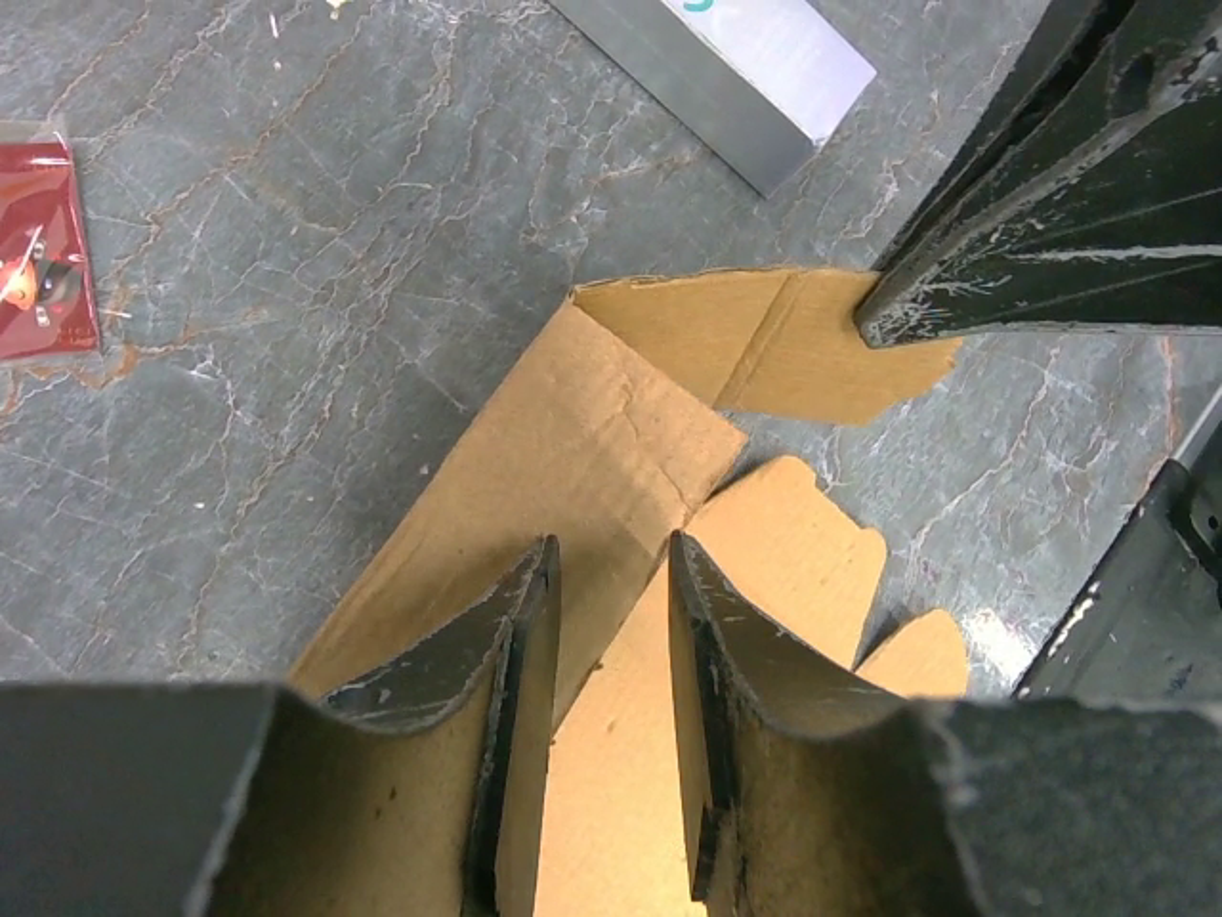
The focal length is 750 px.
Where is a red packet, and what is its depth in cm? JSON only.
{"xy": [48, 316], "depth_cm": 20.2}
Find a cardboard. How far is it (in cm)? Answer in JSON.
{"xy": [795, 554], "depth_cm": 26.6}
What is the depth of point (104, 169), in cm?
21.2
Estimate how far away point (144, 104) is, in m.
0.218
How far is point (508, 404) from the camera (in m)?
0.154
